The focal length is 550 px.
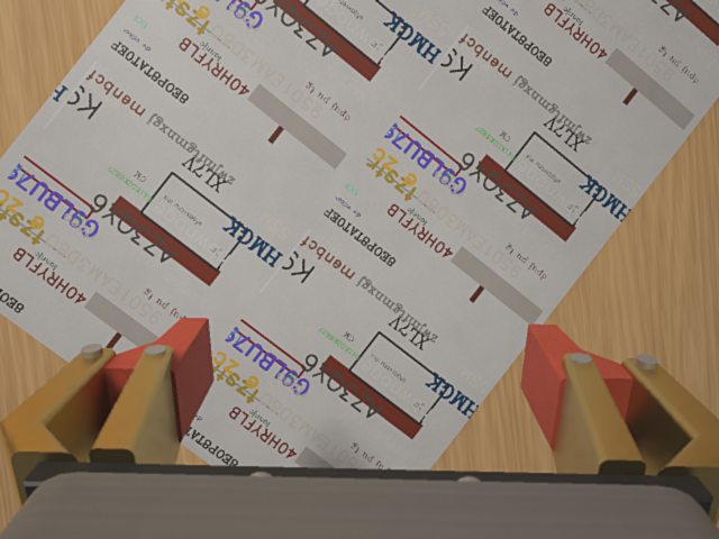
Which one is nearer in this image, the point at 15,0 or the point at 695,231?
the point at 15,0

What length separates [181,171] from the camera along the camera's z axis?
21.8cm

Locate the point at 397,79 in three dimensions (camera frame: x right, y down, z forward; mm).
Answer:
(15, -76, 223)

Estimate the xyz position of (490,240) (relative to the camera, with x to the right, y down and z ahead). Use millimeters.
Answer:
(54, -12, 228)

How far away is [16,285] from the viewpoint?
21.6 centimetres

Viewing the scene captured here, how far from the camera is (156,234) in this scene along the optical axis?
0.219m

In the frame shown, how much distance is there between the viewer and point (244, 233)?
0.221 metres

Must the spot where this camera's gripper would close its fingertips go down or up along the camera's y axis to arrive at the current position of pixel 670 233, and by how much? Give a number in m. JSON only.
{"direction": "up", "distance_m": 0.039}

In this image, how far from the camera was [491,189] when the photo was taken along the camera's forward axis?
0.746 feet

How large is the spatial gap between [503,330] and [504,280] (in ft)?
0.069

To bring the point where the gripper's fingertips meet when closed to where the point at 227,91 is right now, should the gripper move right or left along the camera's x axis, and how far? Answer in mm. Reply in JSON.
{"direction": "left", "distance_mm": 54}

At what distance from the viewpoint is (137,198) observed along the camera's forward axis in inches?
8.56

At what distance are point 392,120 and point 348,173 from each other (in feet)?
0.091

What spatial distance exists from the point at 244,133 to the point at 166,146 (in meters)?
0.031

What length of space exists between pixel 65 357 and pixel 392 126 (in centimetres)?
15.9

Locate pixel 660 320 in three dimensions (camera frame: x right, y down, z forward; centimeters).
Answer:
(12.8, 2.2, 23.5)

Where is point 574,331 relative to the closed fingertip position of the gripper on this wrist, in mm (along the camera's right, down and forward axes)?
(88, 3, 77)

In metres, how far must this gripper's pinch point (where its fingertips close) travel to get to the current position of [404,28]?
0.138

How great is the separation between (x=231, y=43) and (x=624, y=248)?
0.181m

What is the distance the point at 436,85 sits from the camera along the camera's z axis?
0.735ft

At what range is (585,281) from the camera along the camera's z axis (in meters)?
0.232

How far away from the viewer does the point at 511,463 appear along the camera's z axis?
0.766ft

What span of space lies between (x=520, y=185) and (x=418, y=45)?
7.0 cm
